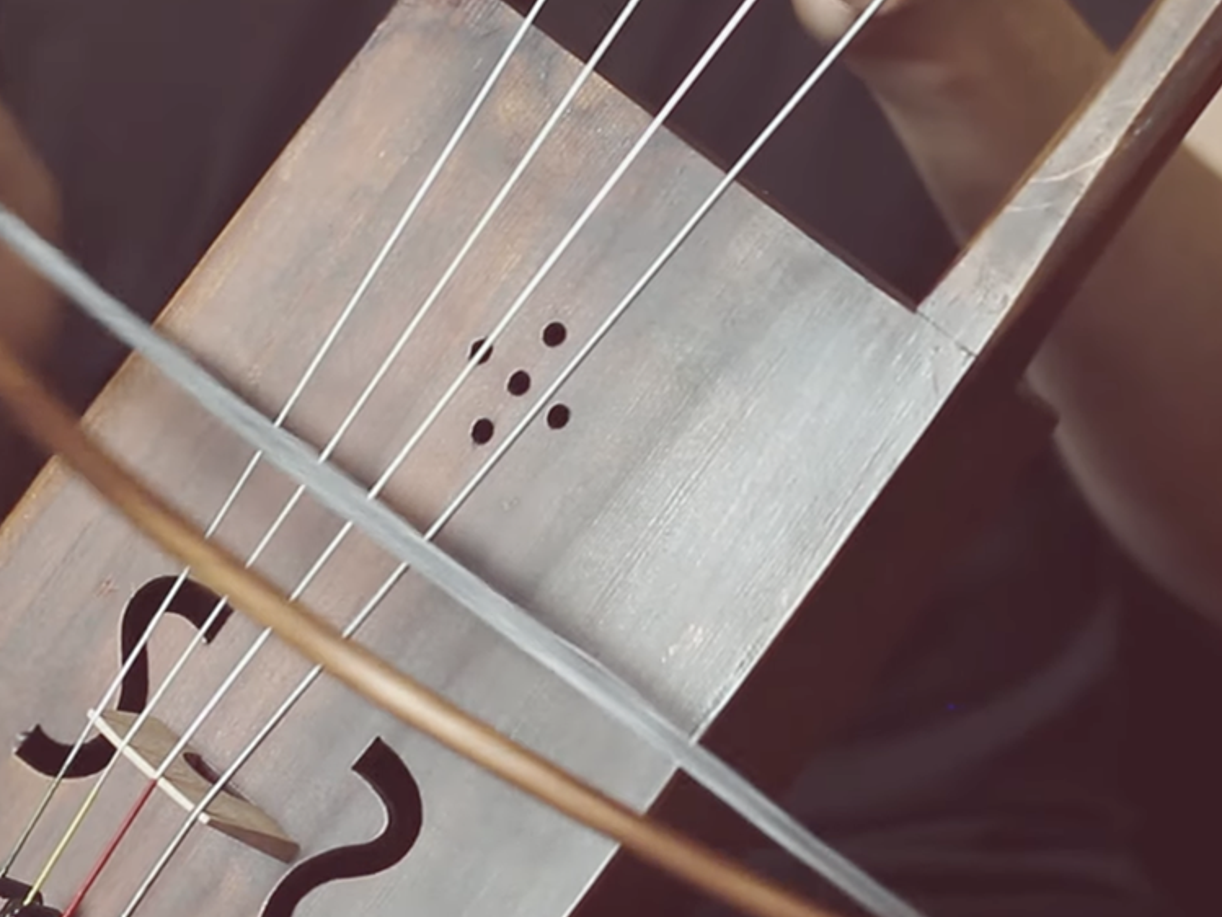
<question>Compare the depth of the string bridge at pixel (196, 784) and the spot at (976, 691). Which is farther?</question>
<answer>the spot at (976, 691)</answer>
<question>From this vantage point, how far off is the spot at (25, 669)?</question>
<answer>79 centimeters</answer>
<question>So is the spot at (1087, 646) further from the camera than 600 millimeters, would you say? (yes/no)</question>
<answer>yes</answer>
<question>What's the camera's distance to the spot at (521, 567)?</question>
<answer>73 centimeters</answer>
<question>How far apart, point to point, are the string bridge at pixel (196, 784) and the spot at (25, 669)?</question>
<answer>7 centimeters</answer>
